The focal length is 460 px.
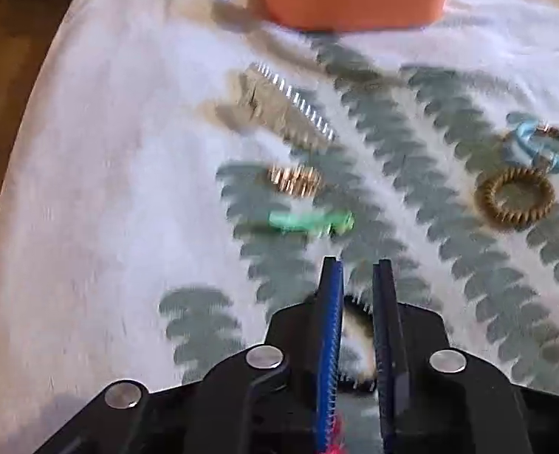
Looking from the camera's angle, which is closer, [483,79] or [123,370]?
[123,370]

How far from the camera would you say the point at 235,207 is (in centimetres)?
32.6

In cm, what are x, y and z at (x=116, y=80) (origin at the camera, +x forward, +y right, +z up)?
(39.6, -15.8, 13.2)

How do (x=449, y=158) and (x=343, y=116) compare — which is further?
(x=343, y=116)

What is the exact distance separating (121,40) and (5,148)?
686 millimetres

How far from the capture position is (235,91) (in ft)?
1.266

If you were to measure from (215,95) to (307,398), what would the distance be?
13.38 inches

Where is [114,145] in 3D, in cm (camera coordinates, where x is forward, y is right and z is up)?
(35.1, -13.6, 6.1)

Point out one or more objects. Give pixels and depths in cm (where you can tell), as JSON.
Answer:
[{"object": "blue bracelet", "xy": [545, 143]}, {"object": "black hair tie", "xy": [359, 345]}, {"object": "green clip", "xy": [313, 223], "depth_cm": 31.6}, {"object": "silver comb clip", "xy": [279, 109], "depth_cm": 35.6}, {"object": "brown coil tie", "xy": [517, 195]}]

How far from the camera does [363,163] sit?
349mm

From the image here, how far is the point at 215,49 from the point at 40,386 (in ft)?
1.085

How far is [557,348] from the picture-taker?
249mm

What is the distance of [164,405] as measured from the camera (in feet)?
0.251

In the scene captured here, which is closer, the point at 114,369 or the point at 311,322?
the point at 311,322

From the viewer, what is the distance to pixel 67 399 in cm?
25.2

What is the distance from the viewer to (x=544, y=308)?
0.262m

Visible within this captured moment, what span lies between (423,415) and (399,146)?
1.010 feet

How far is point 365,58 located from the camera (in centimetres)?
38.9
